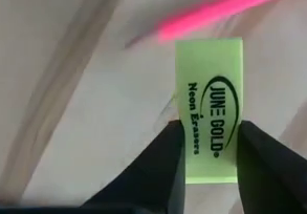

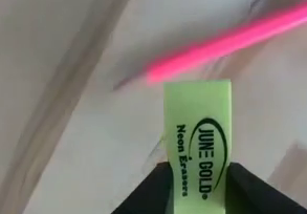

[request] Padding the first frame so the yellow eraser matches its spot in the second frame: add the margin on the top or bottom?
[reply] top
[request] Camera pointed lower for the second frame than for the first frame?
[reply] no
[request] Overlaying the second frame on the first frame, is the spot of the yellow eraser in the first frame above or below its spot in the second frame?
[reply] above
